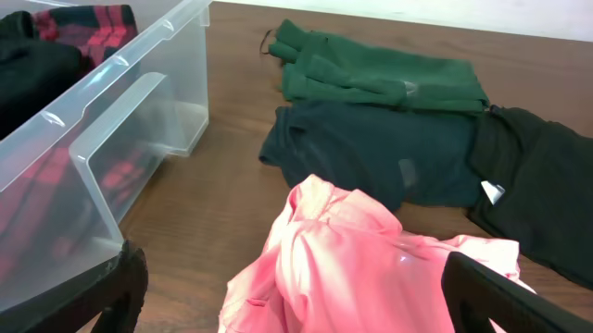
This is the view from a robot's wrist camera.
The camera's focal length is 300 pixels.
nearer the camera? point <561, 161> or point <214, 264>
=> Point <214, 264>
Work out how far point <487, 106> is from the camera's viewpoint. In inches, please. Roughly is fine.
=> Approximately 12 inches
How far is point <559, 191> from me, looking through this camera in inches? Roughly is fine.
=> Approximately 10 inches
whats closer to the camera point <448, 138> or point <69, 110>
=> Point <69, 110>
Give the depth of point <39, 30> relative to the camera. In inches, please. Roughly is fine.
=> Approximately 11 inches
